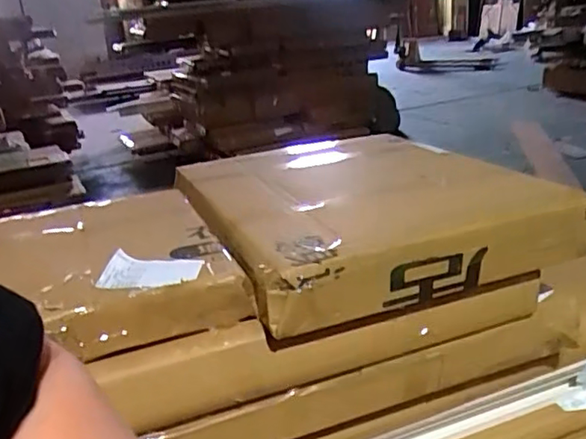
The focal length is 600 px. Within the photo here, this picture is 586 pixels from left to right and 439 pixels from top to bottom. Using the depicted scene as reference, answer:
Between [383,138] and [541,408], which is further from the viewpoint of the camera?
[383,138]

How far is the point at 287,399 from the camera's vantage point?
82.9cm

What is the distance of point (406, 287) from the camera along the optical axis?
31.53 inches

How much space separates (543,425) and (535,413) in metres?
0.03

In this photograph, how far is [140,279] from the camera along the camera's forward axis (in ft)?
2.60

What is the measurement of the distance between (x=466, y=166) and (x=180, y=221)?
1.761 ft

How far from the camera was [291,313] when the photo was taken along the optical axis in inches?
29.87

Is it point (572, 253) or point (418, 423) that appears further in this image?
point (418, 423)

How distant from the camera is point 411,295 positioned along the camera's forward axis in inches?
31.88

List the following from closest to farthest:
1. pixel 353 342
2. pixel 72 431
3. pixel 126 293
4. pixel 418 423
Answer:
1. pixel 72 431
2. pixel 126 293
3. pixel 353 342
4. pixel 418 423

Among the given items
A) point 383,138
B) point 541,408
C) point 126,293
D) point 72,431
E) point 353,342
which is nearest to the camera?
point 72,431

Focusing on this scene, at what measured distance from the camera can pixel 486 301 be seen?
88.8cm

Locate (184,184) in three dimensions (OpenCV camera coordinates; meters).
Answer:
(-0.224, -0.072, 1.226)

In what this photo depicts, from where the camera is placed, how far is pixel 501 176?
102.8 cm

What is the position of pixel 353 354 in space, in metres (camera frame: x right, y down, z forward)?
(0.086, 0.190, 0.845)

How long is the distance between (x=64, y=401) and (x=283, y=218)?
2.462 ft

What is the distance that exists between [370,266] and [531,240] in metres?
0.24

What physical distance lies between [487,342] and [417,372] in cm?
12.3

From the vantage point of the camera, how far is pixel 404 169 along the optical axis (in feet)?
3.83

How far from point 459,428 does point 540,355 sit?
0.20 meters

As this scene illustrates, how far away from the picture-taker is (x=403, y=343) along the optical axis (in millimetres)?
867

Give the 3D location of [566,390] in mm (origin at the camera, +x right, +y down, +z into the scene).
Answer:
(505, 318, 1120)

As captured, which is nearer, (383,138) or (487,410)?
(487,410)
